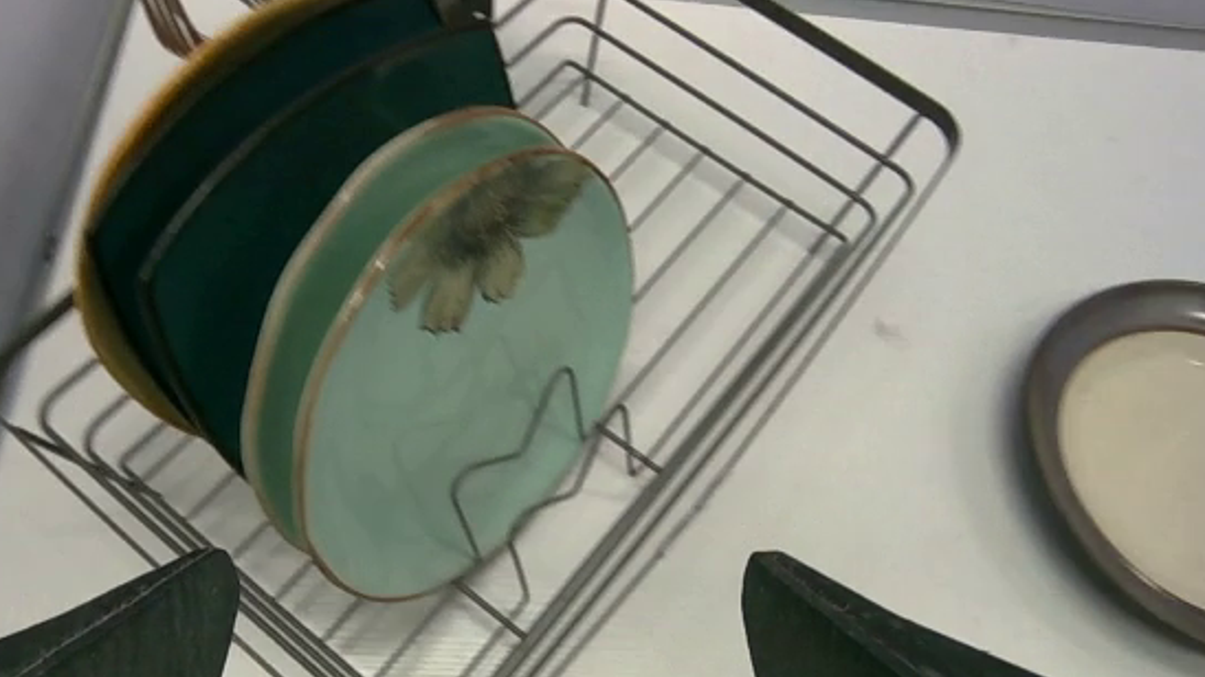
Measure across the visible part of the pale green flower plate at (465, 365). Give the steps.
Actual span ~ 18.7 cm
Edge pixels: (344, 588), (582, 159)
Span in the image = sqrt((582 - 344)**2 + (588 - 159)**2) = 491 px
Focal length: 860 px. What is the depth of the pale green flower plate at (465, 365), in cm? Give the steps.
Depth = focal length * actual span / span in the image = 860 * 18.7 / 491 = 32.8 cm
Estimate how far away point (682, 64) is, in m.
0.562
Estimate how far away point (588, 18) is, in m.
0.572
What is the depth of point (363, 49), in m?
0.310
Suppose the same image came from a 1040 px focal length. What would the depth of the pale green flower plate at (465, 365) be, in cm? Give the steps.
Depth = focal length * actual span / span in the image = 1040 * 18.7 / 491 = 39.6 cm
